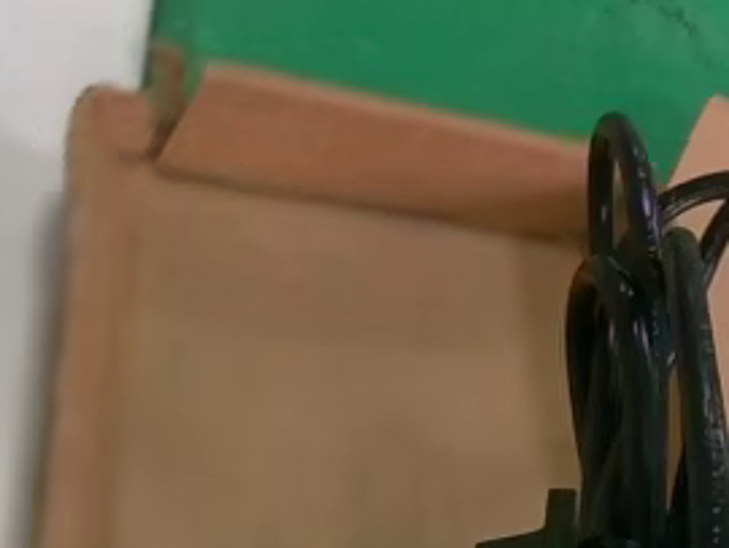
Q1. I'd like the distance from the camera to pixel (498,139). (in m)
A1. The depth is 0.361 m.

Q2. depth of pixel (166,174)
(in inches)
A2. It's about 14.2 in away.

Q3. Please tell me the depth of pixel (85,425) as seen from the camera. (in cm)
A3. About 28.5 cm.

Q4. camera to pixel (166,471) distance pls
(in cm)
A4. Roughly 32.3 cm from the viewpoint.

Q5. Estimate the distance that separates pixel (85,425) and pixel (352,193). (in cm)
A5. Estimated: 13.2 cm.

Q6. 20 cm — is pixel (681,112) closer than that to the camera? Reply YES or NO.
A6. NO

